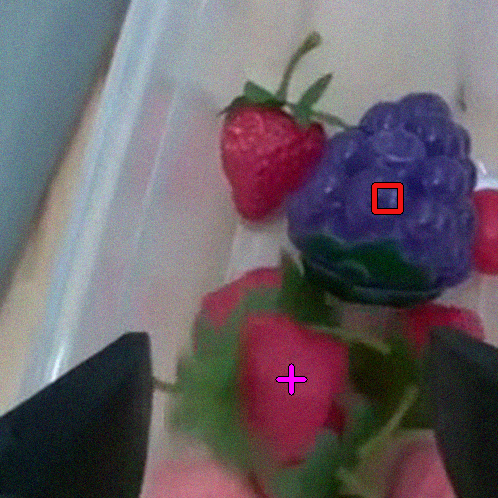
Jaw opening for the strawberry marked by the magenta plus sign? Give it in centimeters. 2.2
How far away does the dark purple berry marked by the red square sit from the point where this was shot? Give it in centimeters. 16.1
